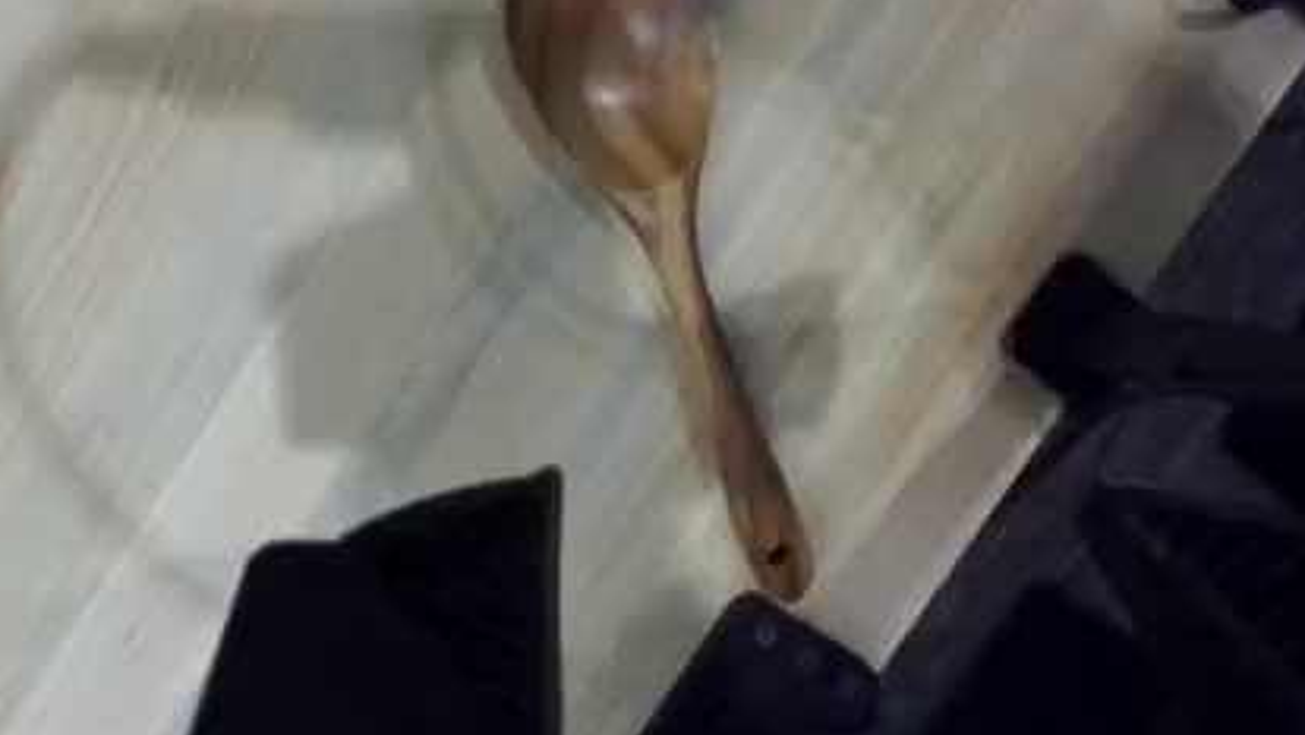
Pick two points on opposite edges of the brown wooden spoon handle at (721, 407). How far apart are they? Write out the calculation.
True span ≈ 15.1 cm
Endpoints: (654, 217), (790, 600)
Span in pixels = √((790 - 654)² + (600 - 217)²) = 406 px
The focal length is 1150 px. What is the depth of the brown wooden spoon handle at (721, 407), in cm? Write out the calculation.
Depth = focal length × true span / span in pixels = 1150 × 15.1 / 406 = 42.8 cm
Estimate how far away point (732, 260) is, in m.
0.408
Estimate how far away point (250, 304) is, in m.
0.377
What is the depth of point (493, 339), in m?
0.395
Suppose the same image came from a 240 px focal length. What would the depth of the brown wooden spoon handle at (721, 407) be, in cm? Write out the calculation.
Depth = focal length × true span / span in pixels = 240 × 15.1 / 406 = 8.9 cm
